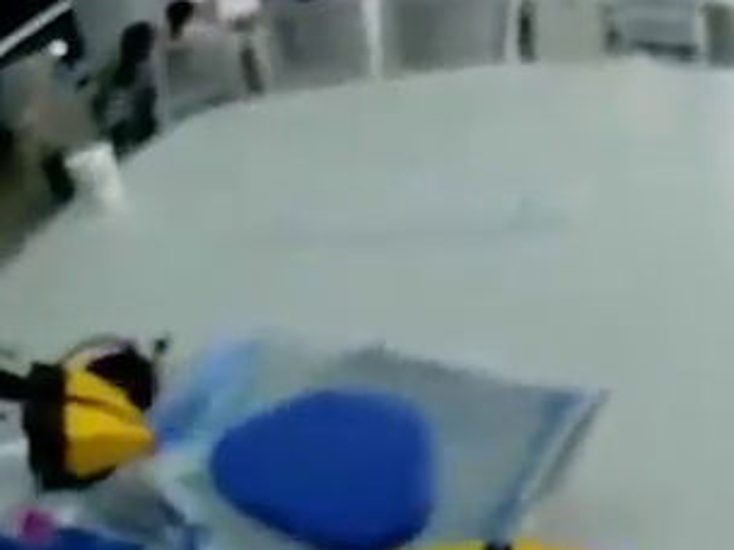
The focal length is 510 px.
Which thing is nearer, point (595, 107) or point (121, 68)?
point (595, 107)

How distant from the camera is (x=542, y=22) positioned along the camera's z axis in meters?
2.493

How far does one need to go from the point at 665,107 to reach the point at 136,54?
9.147 feet

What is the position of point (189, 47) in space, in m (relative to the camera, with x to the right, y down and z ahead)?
(-1.034, -1.247, 2.536)

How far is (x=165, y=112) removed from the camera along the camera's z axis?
101.84 inches

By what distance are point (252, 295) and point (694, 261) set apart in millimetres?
314

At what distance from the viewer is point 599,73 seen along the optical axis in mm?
724

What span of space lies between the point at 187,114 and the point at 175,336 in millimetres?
2647

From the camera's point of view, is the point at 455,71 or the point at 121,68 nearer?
the point at 455,71

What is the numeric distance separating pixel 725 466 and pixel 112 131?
3217 millimetres

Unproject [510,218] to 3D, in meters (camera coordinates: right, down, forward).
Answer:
(0.110, -0.045, 0.385)

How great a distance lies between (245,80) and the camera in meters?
2.800

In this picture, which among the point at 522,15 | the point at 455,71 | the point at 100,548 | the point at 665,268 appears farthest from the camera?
the point at 522,15

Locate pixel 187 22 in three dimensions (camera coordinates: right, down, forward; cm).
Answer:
(-107.5, -140.0, 252.6)

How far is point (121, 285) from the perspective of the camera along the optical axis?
448mm

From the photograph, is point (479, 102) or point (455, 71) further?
point (455, 71)

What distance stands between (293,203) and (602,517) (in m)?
0.398

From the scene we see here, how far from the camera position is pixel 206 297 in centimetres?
39.0

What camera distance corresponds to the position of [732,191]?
1.172 feet

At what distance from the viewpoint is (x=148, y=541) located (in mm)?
212

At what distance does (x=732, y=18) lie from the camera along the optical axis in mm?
2056

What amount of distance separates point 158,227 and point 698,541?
0.556 metres

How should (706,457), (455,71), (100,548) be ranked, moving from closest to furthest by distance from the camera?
1. (706,457)
2. (100,548)
3. (455,71)
